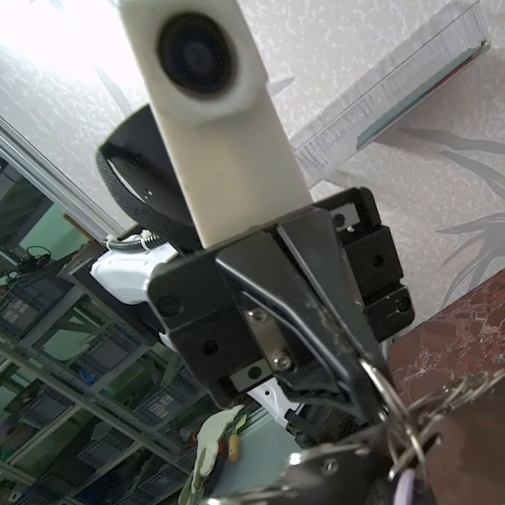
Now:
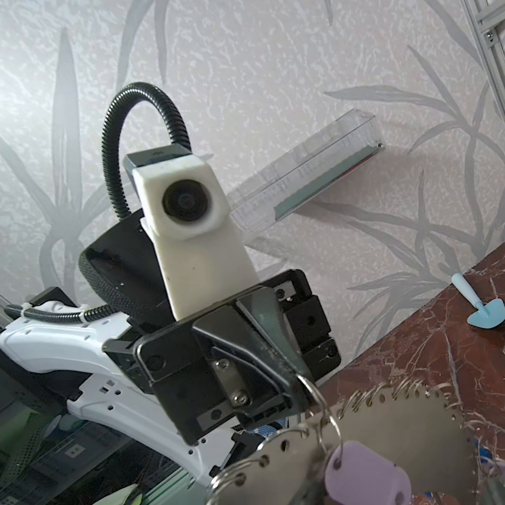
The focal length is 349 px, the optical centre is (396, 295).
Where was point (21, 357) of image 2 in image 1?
[112, 287]
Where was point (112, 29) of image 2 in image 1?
out of view
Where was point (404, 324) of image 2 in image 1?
[501, 275]
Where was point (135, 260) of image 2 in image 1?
moved
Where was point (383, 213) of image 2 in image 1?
[483, 140]
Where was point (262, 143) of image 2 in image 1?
[345, 59]
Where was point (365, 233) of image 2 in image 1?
[459, 165]
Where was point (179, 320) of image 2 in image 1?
moved
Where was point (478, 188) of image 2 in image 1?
out of view
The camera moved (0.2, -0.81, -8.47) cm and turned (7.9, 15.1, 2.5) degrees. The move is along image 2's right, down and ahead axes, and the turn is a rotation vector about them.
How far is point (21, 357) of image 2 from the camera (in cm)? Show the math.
In image 1: (112, 287)
Lens distortion: small, but non-square pixels can throw off triangulation
Depth ≈ 36.2 cm
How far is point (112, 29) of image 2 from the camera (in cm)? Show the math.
In image 1: out of view, so can't triangulate
Depth ≈ 55.4 cm
